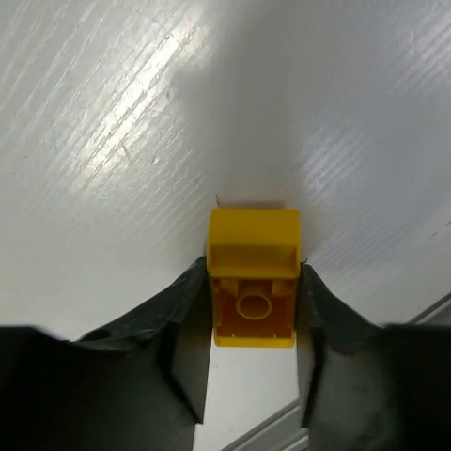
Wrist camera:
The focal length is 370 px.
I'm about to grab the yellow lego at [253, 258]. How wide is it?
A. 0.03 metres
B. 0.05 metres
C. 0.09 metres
A.
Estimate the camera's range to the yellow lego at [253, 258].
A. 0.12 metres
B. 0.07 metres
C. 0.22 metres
A.
